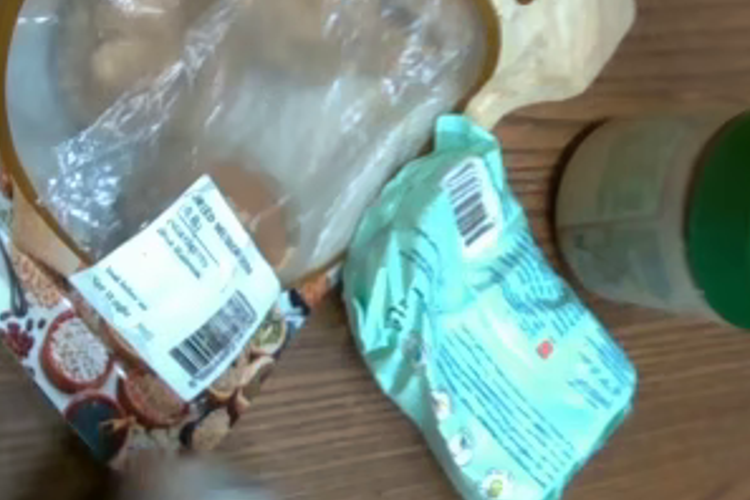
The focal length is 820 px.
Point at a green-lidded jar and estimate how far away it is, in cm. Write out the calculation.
Pixel: (726, 210)
Opposite edges: (729, 114), (729, 324)
Apparent size = 324 - 114 = 210 px
Real size: about 6.0 cm
Distance = focal length * real size / apparent size = 820 * 6.0 / 210 = 23.4 cm
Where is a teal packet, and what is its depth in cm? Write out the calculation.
Pixel: (501, 369)
Opposite edges: (389, 182), (567, 478)
Apparent size = sqrt((567 - 389)^2 + (478 - 182)^2) = 345 px
Real size: about 11.2 cm
Distance = focal length * real size / apparent size = 820 * 11.2 / 345 = 26.6 cm
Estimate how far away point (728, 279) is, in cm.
22.6
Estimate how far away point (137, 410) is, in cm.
20.7
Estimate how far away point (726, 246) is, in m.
0.22
